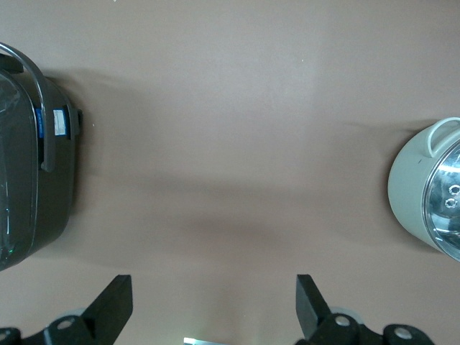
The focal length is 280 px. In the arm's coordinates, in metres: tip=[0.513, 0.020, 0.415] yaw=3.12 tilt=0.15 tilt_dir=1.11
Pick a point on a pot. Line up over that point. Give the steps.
Pot: pixel (411, 187)
Spot straight below the gripper: (240, 161)
Offset right in the picture ≈ 0.294 m
Offset up in the picture ≈ -0.031 m
Picture right, in the arm's axes = (cos(yaw), sin(yaw)) = (cos(3.12), sin(3.12)) = (-1.000, 0.022)
Picture up, in the arm's axes = (-sin(yaw), cos(yaw)) = (-0.022, -1.000)
Move = offset right × picture right + offset up × picture up = 0.294 × (-1.000, 0.022) + (-0.031) × (-0.022, -1.000) = (-0.293, 0.037) m
Target = tip + move = (0.513, 0.020) + (-0.293, 0.037) = (0.220, 0.057) m
Distance to move = √((-0.293)² + 0.037²) = 0.295 m
Lined up before the move (within 0.02 m)? 0.295 ≥ 0.02, so no
